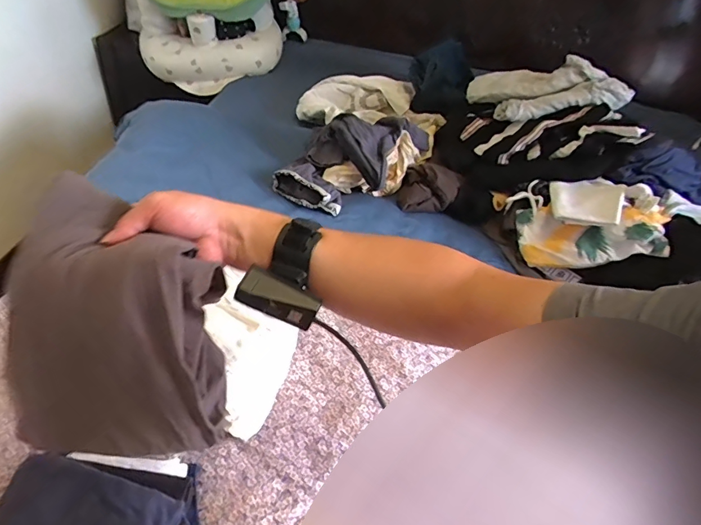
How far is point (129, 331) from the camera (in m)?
0.326
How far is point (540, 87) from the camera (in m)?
0.945
